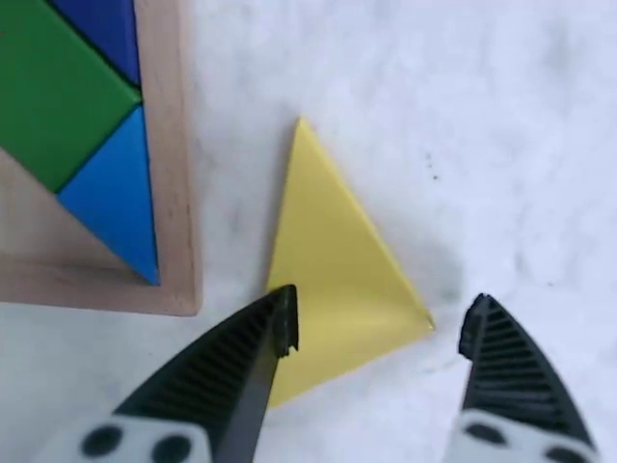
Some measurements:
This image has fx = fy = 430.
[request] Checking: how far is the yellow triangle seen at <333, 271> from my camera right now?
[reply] approximately 11.9 centimetres
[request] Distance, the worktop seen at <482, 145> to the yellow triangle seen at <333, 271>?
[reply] approximately 5.0 centimetres
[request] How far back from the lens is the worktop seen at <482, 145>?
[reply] approximately 10.8 centimetres
